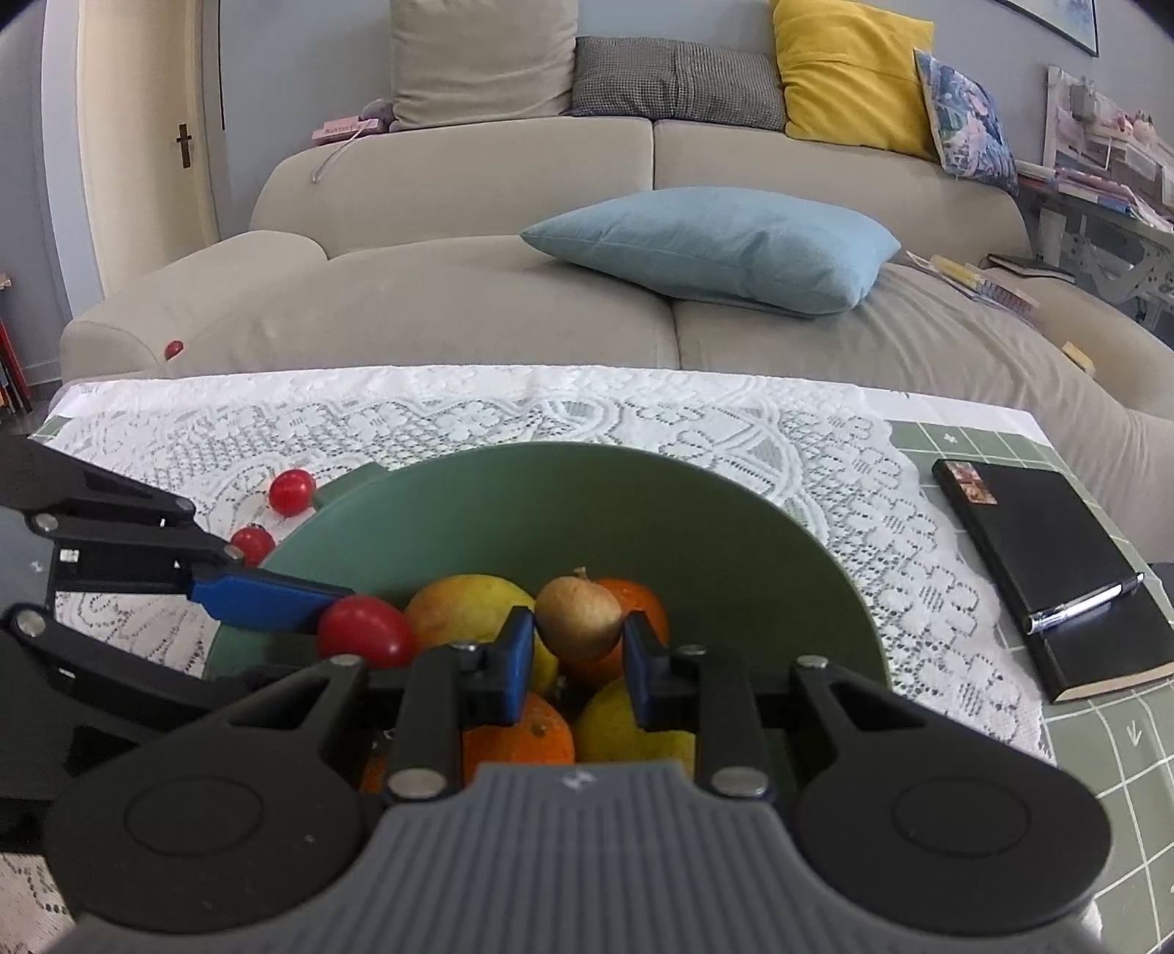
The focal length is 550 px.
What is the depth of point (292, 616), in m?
0.155
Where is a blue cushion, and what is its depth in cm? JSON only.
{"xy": [703, 243], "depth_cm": 58.9}
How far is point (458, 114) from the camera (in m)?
1.030
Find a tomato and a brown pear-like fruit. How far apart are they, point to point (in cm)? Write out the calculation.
Tomato: at (368, 627), depth: about 15.2 cm
Brown pear-like fruit: at (577, 614), depth: about 13.5 cm
Offset in the image plane: about 6.3 cm
Depth offset = 15.2 - 13.5 = 1.7 cm
Straight-line distance = sqrt(offset in the image plane^2 + depth offset^2) = sqrt(6.3^2 + 1.7^2) = 6.5 cm
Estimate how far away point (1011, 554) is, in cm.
25.8
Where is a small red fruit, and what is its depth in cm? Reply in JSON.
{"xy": [254, 541], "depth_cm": 26.3}
